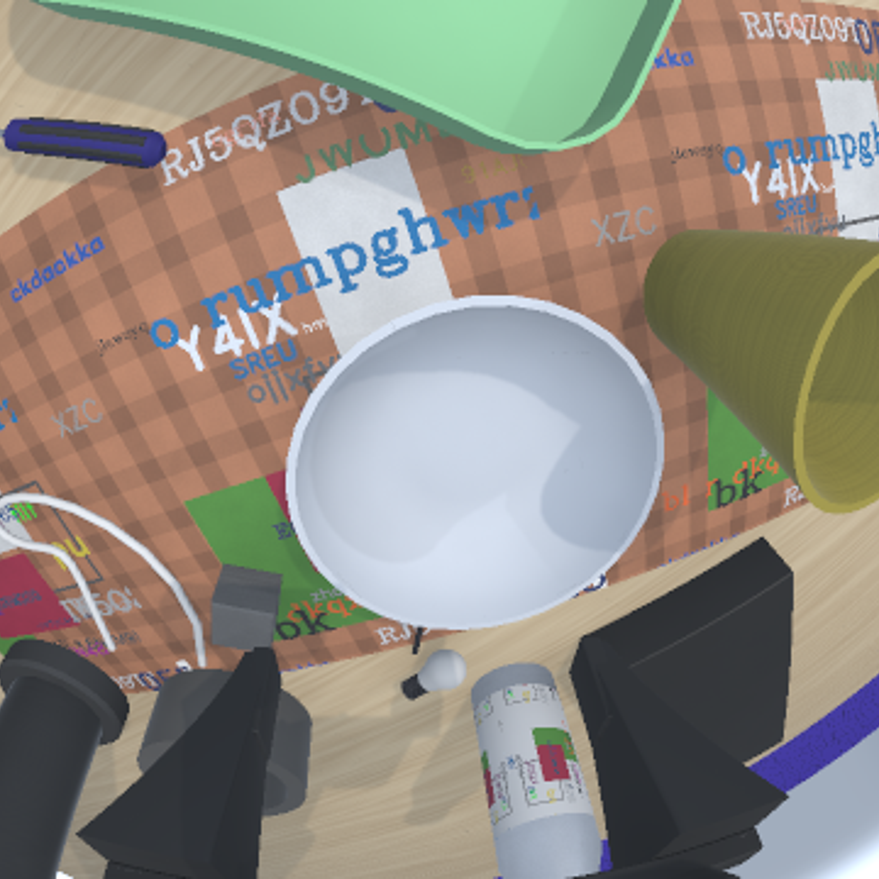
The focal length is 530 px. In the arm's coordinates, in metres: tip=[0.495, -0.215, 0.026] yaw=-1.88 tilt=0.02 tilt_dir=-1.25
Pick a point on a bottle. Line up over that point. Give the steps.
Bottle: pixel (533, 777)
Going straight down, the gripper lands at: (409, 484)
Offset right in the picture ≈ 0.055 m
Offset up in the picture ≈ -0.121 m
Picture right, in the arm's axes = (cos(yaw), sin(yaw)) = (cos(-1.88), sin(-1.88)) = (-0.304, -0.953)
Picture up, in the arm's axes = (-sin(yaw), cos(yaw)) = (0.953, -0.304)
Move = offset right · picture right + offset up · picture up = 0.055 · (-0.304, -0.953) + (-0.121) · (0.953, -0.304) = (-0.132, -0.016) m
Target = tip + move = (0.495, -0.215) + (-0.132, -0.016) = (0.363, -0.231) m
Length of the move = √((-0.132)² + (-0.016)²) = 0.133 m
Lined up before moving (within 0.02 m)? 0.133 ≥ 0.02, so no
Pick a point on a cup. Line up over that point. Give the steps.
Cup: pixel (780, 330)
Going straight down, the gripper lands at: (409, 484)
Offset right in the picture ≈ 0.078 m
Offset up in the picture ≈ 0.086 m
Picture right, in the arm's axes = (cos(yaw), sin(yaw)) = (cos(-1.88), sin(-1.88)) = (-0.304, -0.953)
Picture up, in the arm's axes = (-sin(yaw), cos(yaw)) = (0.953, -0.304)
Move = offset right · picture right + offset up · picture up = 0.078 · (-0.304, -0.953) + 0.086 · (0.953, -0.304) = (0.058, -0.100) m
Target = tip + move = (0.495, -0.215) + (0.058, -0.100) = (0.553, -0.315) m
Length of the move = √(0.058² + (-0.100)²) = 0.116 m
Lined up before moving (within 0.02 m)? 0.116 ≥ 0.02, so no
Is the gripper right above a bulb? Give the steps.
Bulb: pixel (435, 675)
Going straight down, the gripper lands at: (409, 484)
Offset right in the picture ≈ 0.014 m
Offset up in the picture ≈ -0.103 m
Picture right, in the arm's axes = (cos(yaw), sin(yaw)) = (cos(-1.88), sin(-1.88)) = (-0.304, -0.953)
Picture up, in the arm's axes = (-sin(yaw), cos(yaw)) = (0.953, -0.304)
Move = offset right · picture right + offset up · picture up = 0.014 · (-0.304, -0.953) + (-0.103) · (0.953, -0.304) = (-0.102, 0.018) m
Target = tip + move = (0.495, -0.215) + (-0.102, 0.018) = (0.393, -0.197) m
Length of the move = √((-0.102)² + 0.018²) = 0.104 m
Lined up (within 0.02 m)? 0.104 ≥ 0.02, so no
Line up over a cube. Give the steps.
Cube: pixel (245, 609)
Going straight down, the gripper lands at: (409, 484)
Offset right in the picture ≈ -0.067 m
Offset up in the picture ≈ -0.046 m
Picture right, in the arm's axes = (cos(yaw), sin(yaw)) = (cos(-1.88), sin(-1.88)) = (-0.304, -0.953)
Picture up, in the arm's axes = (-sin(yaw), cos(yaw)) = (0.953, -0.304)
Move = offset right · picture right + offset up · picture up = -0.067 · (-0.304, -0.953) + (-0.046) · (0.953, -0.304) = (-0.023, 0.078) m
Target = tip + move = (0.495, -0.215) + (-0.023, 0.078) = (0.472, -0.137) m
Length of the move = √((-0.023)² + 0.078²) = 0.081 m
Lined up before moving (within 0.02 m)? 0.081 ≥ 0.02, so no
